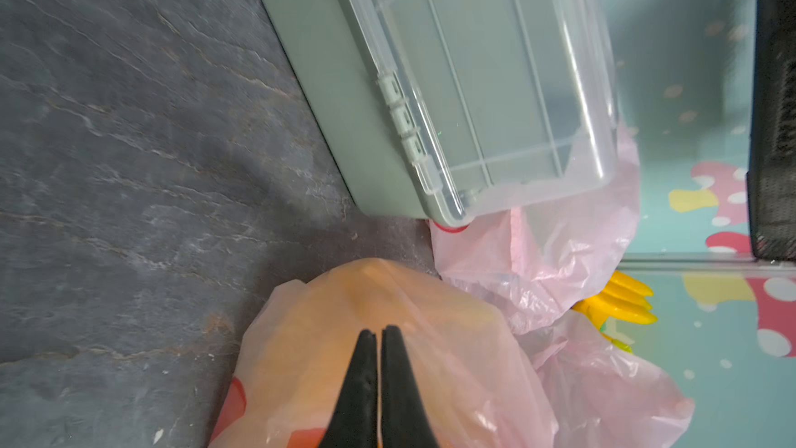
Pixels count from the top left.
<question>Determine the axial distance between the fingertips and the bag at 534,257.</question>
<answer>16.9 centimeters.</answer>
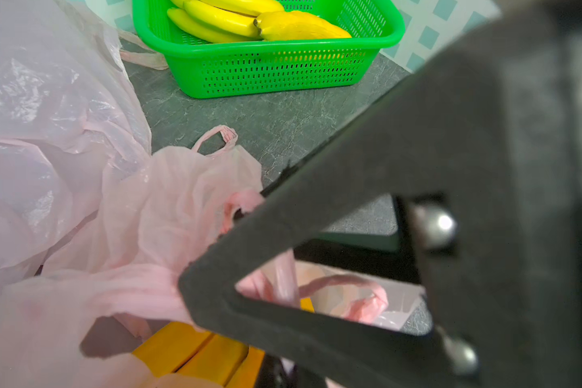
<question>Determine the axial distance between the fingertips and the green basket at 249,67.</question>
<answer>35.2 centimeters.</answer>
